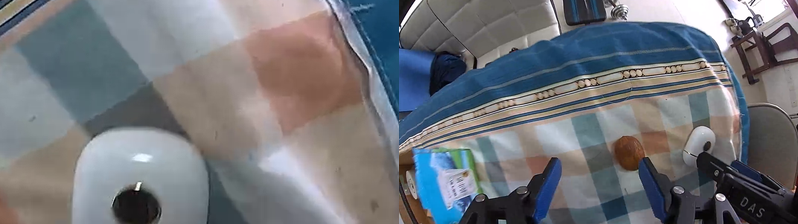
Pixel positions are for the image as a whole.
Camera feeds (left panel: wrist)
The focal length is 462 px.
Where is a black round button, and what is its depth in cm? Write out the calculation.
Location: (139, 205)
Edges: (115, 219), (156, 198)
Apparent size = √((156 − 115)² + (219 − 198)²) = 46 px
True size ≈ 1.5 cm
Distance from the camera = focal length × true size ÷ apparent size = 462 × 1.5 ÷ 46 = 15.1 cm
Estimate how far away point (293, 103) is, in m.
0.130
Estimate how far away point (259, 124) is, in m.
0.130
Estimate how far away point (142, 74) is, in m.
0.147
